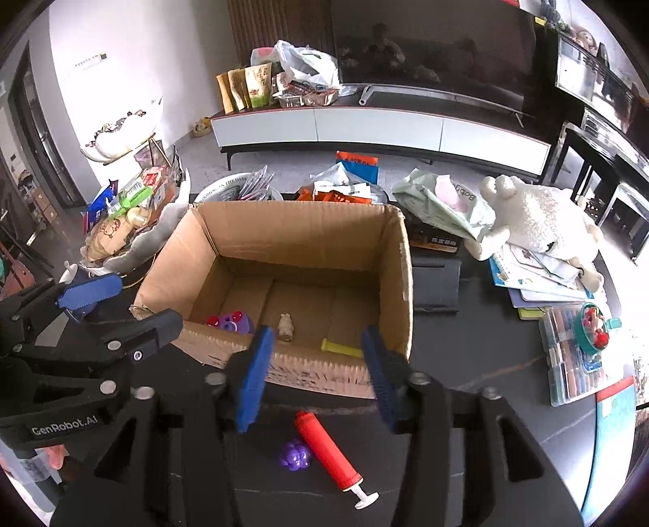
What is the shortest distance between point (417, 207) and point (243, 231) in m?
0.229

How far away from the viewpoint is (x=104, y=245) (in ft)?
0.951

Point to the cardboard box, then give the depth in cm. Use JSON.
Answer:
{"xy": [396, 260], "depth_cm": 20.0}

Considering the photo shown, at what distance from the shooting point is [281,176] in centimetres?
136.9

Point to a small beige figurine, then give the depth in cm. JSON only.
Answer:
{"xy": [286, 325], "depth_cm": 30.2}

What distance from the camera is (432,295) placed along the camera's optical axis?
1.014 ft

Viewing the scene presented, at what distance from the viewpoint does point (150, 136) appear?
35.4 centimetres

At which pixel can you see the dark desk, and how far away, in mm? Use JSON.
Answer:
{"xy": [487, 365], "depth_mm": 247}

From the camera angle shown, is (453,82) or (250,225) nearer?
(250,225)

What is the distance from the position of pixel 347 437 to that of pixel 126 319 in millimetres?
416

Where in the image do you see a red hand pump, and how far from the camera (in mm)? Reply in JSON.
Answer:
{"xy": [327, 454], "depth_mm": 198}

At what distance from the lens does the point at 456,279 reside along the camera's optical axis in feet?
0.999

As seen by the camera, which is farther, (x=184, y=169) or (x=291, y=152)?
(x=291, y=152)

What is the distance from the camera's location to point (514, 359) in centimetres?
24.1

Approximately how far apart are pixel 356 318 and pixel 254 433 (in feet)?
0.624

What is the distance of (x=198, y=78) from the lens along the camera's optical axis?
2.071m

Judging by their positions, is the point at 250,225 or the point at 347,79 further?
the point at 347,79

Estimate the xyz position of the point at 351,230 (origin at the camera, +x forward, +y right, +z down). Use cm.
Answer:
(24.0, 3.2, -3.3)

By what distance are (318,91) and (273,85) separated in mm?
263

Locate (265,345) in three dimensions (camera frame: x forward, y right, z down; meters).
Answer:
(0.102, -0.023, 0.035)

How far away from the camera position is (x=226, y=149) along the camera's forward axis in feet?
4.599
